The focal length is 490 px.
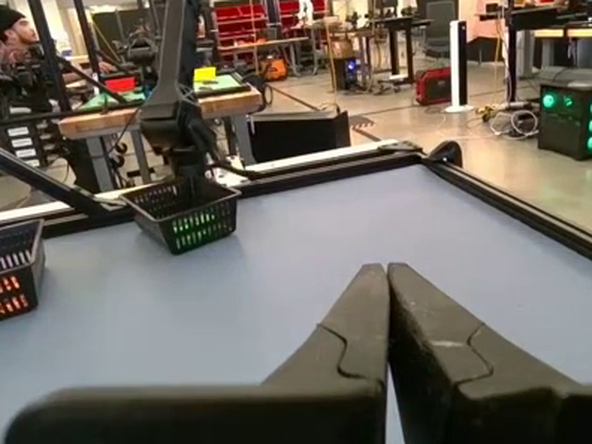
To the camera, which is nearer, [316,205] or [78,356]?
[78,356]

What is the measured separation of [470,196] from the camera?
631 millimetres

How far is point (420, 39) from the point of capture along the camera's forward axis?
4.760 metres

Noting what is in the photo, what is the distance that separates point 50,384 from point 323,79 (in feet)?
15.989

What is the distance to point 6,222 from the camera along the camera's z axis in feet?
2.453

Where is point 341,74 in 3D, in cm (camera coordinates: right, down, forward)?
(46.1, -147.4, 479.2)

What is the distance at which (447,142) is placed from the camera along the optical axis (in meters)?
0.754

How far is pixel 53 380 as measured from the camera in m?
0.409

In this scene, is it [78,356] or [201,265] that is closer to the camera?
[78,356]

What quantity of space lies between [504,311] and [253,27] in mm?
4575

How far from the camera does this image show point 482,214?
22.49 inches

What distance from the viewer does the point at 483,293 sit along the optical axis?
420 mm

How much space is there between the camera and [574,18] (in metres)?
3.332

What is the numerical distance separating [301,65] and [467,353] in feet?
16.399

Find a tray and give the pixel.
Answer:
[186, 211]

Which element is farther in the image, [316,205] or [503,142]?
[503,142]

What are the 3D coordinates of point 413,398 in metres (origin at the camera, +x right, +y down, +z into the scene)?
(0.020, 0.029, 0.081)

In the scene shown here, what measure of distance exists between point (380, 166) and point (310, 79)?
14.317ft
